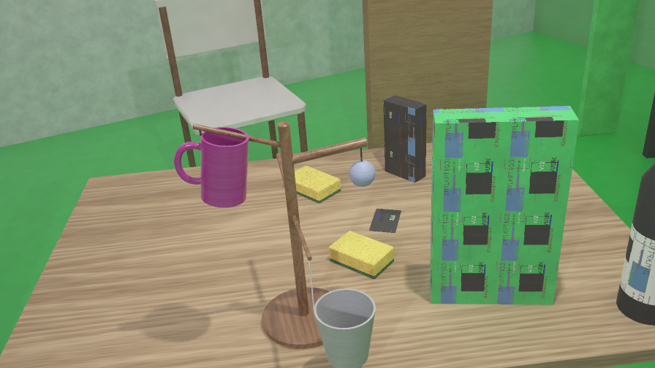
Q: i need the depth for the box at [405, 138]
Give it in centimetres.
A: Roughly 138.8 cm.
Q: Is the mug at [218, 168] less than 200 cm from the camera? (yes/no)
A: Yes.
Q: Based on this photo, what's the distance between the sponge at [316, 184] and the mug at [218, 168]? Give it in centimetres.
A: Roughly 55.3 cm.
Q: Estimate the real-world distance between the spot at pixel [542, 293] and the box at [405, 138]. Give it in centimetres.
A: Roughly 49.3 cm.
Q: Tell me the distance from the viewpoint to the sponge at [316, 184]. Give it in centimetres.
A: Roughly 138.2 cm.
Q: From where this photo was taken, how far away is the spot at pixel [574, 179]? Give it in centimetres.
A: Roughly 139.0 cm.
